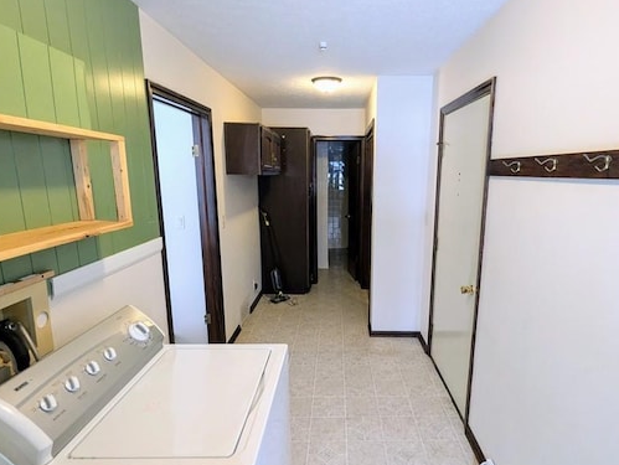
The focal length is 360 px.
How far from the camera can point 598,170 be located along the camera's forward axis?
100cm

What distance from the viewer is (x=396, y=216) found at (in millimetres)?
3181

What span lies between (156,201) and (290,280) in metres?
2.88

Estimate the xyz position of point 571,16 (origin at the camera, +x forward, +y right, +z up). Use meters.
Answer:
(1.17, 0.89, 0.73)

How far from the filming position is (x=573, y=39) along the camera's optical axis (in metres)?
1.16

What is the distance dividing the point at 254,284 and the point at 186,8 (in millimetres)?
3042

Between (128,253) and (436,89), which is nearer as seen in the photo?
(128,253)

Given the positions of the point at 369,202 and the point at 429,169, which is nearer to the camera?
the point at 429,169

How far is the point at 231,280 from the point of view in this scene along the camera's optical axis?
3.41 m

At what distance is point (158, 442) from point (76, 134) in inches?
36.8

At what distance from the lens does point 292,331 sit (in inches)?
141

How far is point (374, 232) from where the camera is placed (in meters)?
3.23

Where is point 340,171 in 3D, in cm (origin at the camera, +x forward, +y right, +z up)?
(642, 58, 107)

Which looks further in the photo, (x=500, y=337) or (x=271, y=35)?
(x=271, y=35)

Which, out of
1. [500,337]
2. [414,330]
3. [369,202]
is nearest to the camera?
[500,337]

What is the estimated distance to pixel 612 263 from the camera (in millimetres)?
951

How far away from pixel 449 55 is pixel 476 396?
2.19 meters

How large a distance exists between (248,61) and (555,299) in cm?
248

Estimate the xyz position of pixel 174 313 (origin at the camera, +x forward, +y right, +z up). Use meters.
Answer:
(2.98, -1.07, -0.66)

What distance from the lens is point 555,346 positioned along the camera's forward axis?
1205 millimetres

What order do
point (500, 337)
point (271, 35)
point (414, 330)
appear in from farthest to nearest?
point (414, 330) > point (271, 35) > point (500, 337)

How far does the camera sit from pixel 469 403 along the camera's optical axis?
2.03 meters

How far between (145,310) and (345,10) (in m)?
1.79
